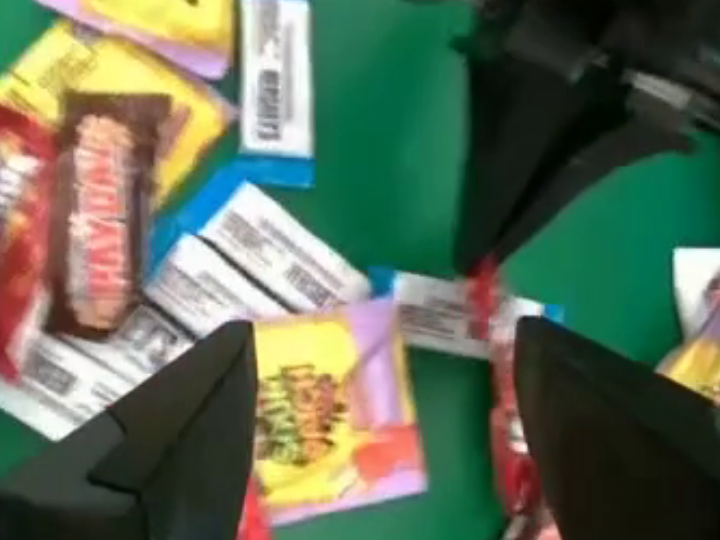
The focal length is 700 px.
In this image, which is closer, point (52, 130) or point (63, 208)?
point (63, 208)

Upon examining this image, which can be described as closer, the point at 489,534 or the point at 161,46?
the point at 161,46

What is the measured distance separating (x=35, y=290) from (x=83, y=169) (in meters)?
0.05

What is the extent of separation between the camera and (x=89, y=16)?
10.44 inches

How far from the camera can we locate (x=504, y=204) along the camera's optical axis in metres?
0.23

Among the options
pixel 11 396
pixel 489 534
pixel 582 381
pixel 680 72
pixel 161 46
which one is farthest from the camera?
pixel 489 534

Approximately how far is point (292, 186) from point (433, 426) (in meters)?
0.12

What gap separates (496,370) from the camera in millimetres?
315

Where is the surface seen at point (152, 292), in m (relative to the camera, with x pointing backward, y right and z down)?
(-0.266, -0.080, 0.009)

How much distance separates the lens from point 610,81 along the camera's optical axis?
219 mm

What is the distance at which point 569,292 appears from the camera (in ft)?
1.12

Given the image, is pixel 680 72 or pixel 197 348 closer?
pixel 197 348

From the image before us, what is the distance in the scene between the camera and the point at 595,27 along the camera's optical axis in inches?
7.92

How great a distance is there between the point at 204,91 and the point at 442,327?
141 mm

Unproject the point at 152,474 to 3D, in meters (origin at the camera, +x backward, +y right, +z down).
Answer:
(-0.062, -0.018, 0.018)

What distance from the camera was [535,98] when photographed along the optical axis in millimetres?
211

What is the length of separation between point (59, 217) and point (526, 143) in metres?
0.16

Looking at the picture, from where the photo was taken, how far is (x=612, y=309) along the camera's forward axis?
350 millimetres

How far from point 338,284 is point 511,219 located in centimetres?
8.5

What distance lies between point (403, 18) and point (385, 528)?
22.9 cm

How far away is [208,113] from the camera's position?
285 mm

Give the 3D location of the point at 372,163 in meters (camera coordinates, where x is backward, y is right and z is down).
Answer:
(-0.315, 0.005, -0.048)

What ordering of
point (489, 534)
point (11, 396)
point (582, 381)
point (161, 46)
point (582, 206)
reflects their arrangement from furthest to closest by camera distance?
point (582, 206)
point (489, 534)
point (161, 46)
point (11, 396)
point (582, 381)
